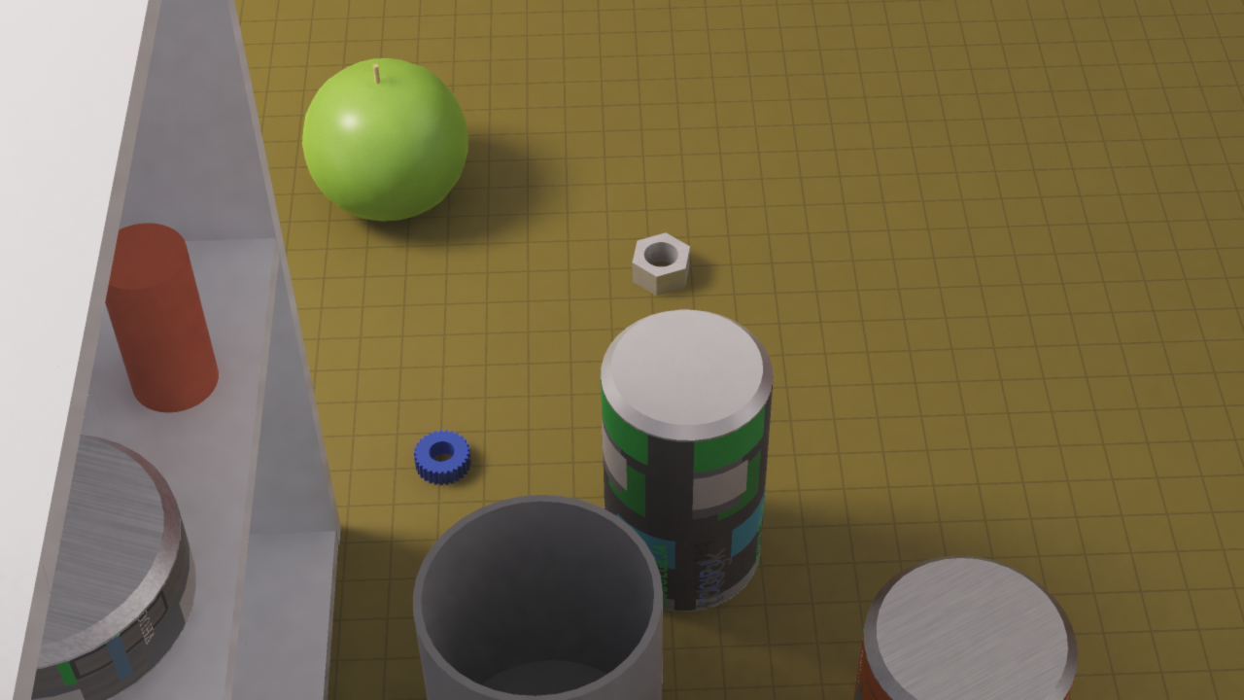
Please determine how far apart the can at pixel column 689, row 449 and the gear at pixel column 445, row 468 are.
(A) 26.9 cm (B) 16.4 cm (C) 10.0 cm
(B)
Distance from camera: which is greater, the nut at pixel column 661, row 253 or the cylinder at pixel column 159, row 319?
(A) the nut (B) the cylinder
(A)
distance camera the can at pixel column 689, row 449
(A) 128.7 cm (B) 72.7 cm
(B)
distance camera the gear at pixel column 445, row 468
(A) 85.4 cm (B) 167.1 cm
(A)
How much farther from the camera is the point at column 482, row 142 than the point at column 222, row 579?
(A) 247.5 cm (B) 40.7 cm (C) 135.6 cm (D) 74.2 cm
(B)
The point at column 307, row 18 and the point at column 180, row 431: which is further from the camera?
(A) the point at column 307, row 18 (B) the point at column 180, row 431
(A)
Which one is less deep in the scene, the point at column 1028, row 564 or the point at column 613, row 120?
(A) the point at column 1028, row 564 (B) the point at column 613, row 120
(A)
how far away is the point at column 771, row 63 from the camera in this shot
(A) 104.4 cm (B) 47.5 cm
(A)
